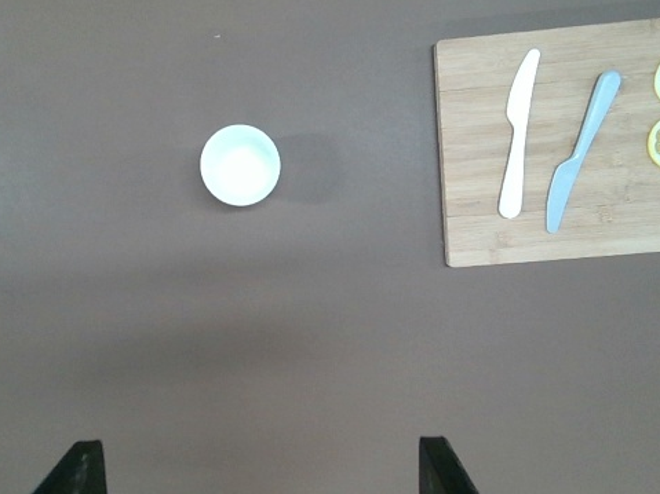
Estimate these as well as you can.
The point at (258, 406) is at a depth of 61.2 cm.
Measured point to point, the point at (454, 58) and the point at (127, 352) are 48.5 cm apart.
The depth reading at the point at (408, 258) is 59.5 cm.
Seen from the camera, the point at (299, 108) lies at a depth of 57.6 cm.
